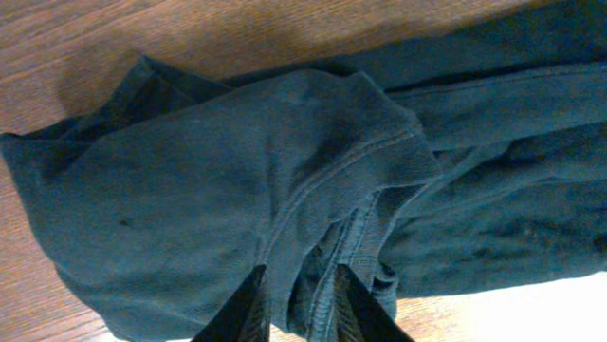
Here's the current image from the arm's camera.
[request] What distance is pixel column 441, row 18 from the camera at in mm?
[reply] 143 mm
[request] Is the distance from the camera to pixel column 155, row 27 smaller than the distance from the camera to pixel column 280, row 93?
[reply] no
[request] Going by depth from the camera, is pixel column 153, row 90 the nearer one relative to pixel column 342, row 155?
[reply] no
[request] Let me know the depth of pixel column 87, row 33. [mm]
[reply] 150 mm
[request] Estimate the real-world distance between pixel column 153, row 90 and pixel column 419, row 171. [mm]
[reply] 126 mm
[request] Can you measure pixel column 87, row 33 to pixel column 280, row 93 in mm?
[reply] 108 mm
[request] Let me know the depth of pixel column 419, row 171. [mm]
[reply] 114 mm
